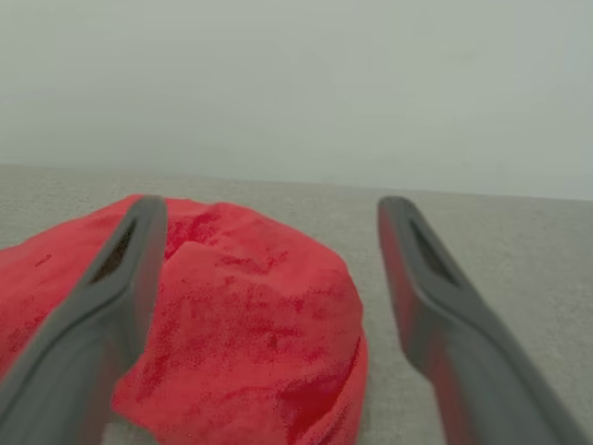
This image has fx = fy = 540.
Q1. Can you tell how far the spot at pixel 176,434 is from the camera?
A1. I'd estimate 18.7 centimeters.

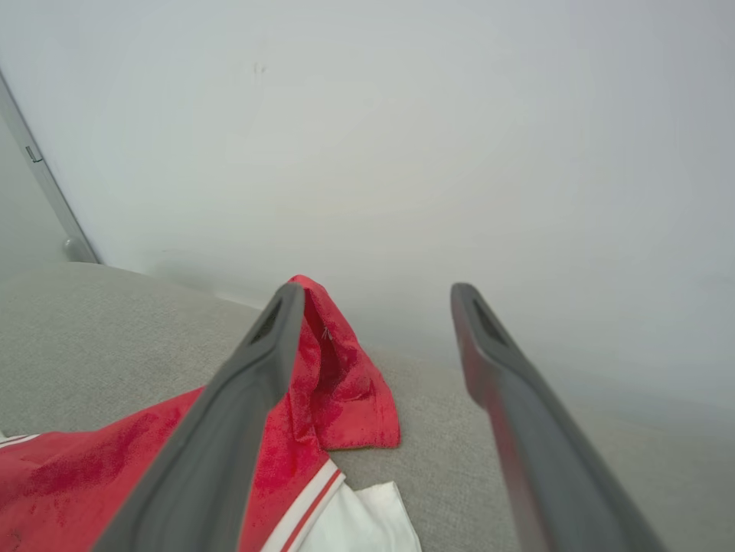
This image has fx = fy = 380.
Q2. Can you tell how far the spot at pixel 391,188 is from the camera?
A2. I'd estimate 45.7 centimeters.

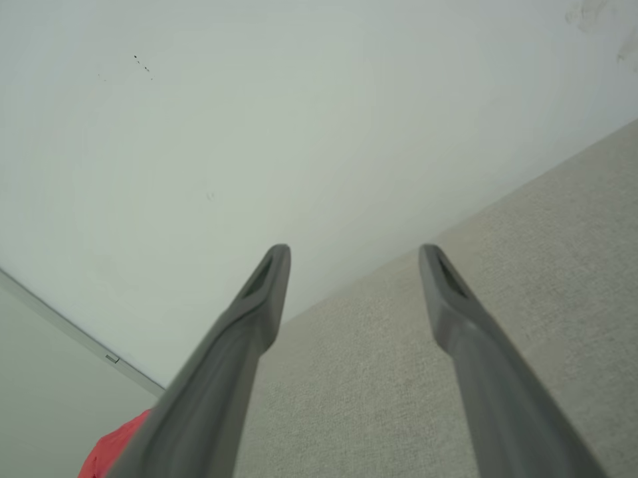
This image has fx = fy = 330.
Q3. Can you tell how far the spot at pixel 32,323 is from the camera?
A3. I'd estimate 90.4 centimeters.

